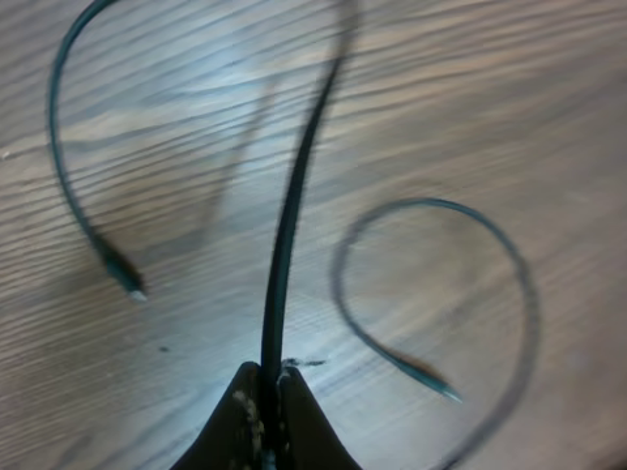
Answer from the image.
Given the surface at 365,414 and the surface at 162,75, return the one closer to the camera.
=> The surface at 162,75.
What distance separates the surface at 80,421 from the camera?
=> 23.2 cm.
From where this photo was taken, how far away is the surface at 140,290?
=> 22.9 cm.
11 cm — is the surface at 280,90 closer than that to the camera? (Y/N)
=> N.
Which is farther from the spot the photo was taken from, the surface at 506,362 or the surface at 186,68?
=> The surface at 506,362.
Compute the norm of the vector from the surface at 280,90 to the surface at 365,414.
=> 21.0 cm.
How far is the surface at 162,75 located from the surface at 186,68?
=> 1.3 cm.
